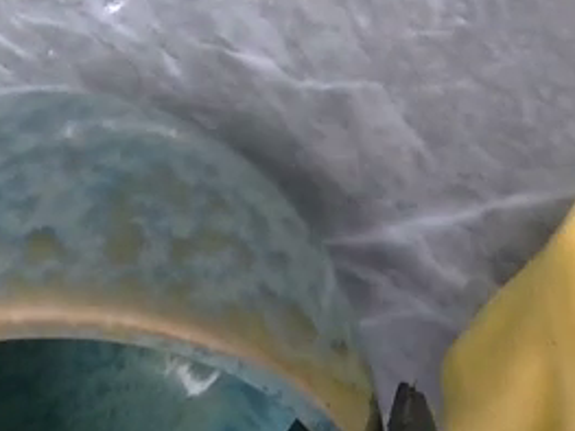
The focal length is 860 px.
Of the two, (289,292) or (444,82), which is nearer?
(289,292)

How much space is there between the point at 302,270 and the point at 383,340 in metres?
0.074

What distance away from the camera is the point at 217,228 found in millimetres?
115

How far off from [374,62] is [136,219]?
0.074 m

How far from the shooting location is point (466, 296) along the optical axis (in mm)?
182

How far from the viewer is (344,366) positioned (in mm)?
115

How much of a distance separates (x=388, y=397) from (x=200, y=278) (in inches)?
4.04

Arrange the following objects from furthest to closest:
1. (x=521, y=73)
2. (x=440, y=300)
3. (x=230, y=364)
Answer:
(x=440, y=300) > (x=521, y=73) > (x=230, y=364)

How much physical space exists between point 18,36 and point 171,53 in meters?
0.030

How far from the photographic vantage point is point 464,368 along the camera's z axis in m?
0.169

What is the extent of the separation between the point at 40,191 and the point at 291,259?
0.112ft

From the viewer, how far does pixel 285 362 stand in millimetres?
105

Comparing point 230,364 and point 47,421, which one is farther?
point 47,421

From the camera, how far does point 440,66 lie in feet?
0.539

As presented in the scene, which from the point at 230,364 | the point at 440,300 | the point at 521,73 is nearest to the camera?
the point at 230,364

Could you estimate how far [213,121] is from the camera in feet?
0.585

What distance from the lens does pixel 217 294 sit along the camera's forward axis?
0.106 meters

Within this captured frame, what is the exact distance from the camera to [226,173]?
0.128 meters

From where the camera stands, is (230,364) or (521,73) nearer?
(230,364)

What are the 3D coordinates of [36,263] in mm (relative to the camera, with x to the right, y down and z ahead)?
(-27, 6, 99)

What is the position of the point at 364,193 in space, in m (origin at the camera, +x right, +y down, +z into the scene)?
(0.016, -0.004, 0.178)

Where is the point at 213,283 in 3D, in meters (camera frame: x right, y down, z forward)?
(-0.009, 0.008, 0.107)
